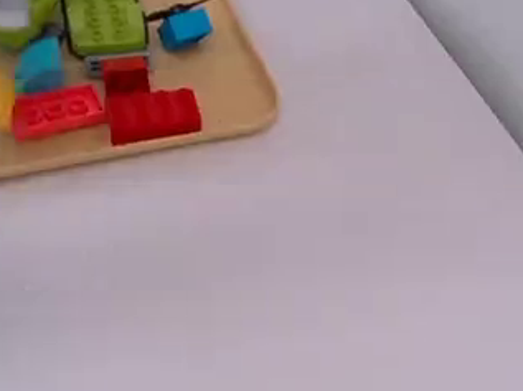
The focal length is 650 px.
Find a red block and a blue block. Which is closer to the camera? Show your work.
Red block: pixel (45, 114), depth ≈ 44.6 cm
Blue block: pixel (183, 30), depth ≈ 49.9 cm
Compare the depths: 44.6 < 49.9
Closer to the camera: red block
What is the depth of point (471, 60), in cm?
59.5
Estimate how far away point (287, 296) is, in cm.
41.2
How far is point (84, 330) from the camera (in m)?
0.379
